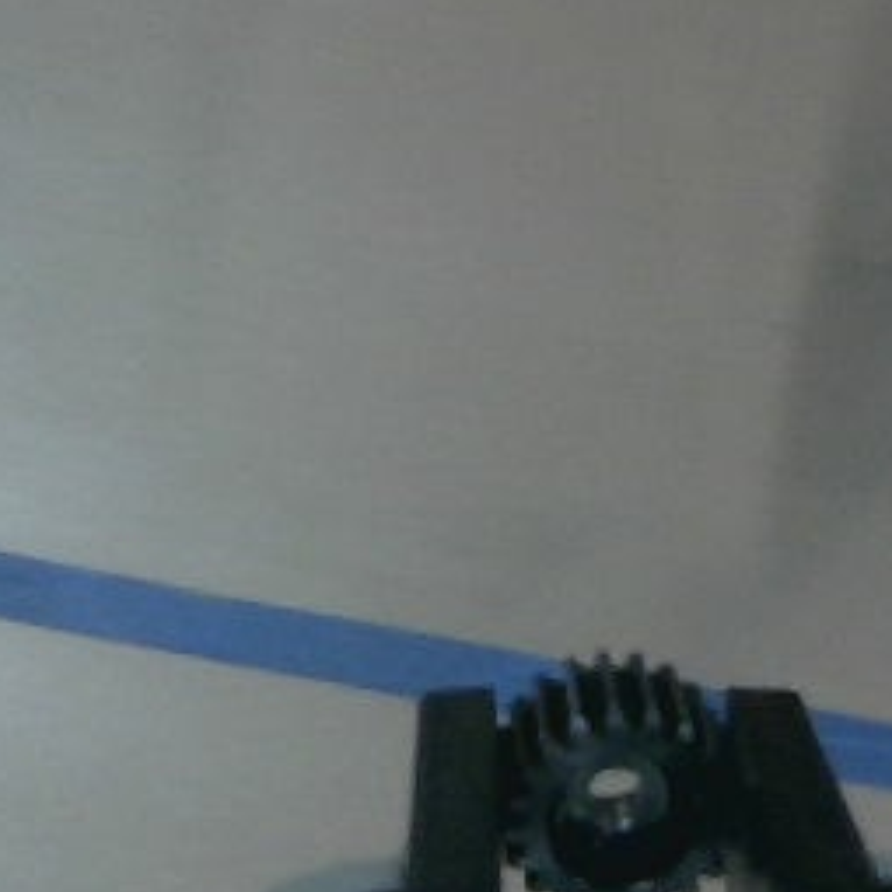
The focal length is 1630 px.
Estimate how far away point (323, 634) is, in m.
0.23
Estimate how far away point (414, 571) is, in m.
0.23
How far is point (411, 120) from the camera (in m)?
0.22
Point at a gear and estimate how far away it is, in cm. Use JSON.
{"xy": [610, 816], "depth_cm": 14.0}
